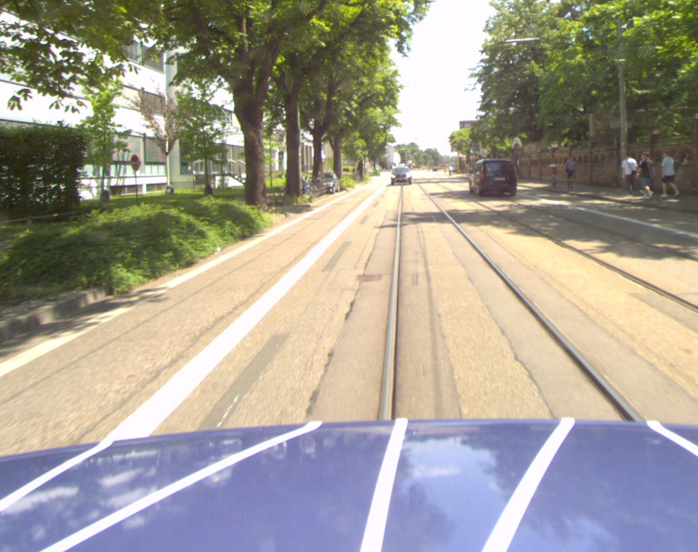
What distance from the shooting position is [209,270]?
30.5 ft

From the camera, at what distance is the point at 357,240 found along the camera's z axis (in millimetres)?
11265

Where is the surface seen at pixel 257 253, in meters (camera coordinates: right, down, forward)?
(-1.88, -0.53, 10.78)

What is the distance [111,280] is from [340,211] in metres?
11.9

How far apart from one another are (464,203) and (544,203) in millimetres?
3460

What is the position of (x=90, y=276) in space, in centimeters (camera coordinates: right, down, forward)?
(-362, -5, 759)

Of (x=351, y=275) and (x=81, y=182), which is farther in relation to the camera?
(x=81, y=182)

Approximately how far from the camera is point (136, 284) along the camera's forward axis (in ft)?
26.0

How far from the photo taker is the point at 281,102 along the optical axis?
88.0 feet

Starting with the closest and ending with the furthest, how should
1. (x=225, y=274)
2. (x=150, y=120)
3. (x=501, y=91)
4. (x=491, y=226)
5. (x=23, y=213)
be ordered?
(x=225, y=274) → (x=491, y=226) → (x=23, y=213) → (x=150, y=120) → (x=501, y=91)

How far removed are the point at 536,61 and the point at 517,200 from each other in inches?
1215

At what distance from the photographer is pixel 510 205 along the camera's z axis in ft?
64.9

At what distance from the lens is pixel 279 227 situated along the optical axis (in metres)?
15.5

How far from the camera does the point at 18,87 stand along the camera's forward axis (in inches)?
353

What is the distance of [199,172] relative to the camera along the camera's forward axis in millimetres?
37162

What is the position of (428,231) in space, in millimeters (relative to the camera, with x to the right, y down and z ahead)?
(2149, -1172, 12924)

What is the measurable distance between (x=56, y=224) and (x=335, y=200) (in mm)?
13295

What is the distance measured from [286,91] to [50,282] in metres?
16.9

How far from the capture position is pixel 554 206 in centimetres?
1840

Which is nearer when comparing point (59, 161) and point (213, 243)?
point (213, 243)

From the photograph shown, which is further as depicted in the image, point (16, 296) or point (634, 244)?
point (634, 244)

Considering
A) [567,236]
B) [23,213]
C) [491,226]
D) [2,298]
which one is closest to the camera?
[2,298]

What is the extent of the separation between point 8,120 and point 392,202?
15993mm
